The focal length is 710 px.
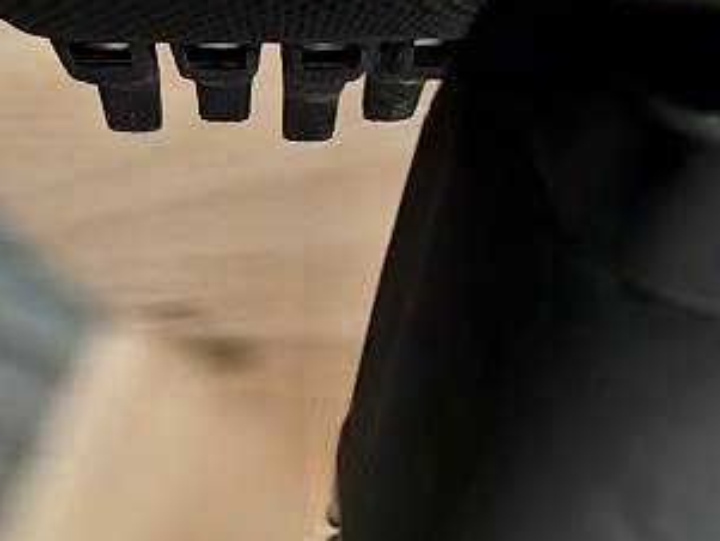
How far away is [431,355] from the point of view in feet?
0.188

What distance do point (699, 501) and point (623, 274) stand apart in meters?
0.018

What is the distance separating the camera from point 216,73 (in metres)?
0.119

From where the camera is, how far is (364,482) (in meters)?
0.067

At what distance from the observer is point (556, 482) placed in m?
0.054

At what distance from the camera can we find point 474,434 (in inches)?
2.18

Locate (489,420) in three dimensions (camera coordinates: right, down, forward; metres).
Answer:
(0.009, 0.011, 0.054)

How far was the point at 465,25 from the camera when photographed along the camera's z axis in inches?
3.10

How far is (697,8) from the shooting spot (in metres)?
0.050

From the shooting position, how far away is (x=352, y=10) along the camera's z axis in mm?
72

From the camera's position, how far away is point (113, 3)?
2.75 inches

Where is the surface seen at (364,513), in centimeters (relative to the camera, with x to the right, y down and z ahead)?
(0.0, 2.2, 6.7)

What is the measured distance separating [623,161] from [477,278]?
13mm

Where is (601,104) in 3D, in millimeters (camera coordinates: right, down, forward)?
(15, -10, 47)
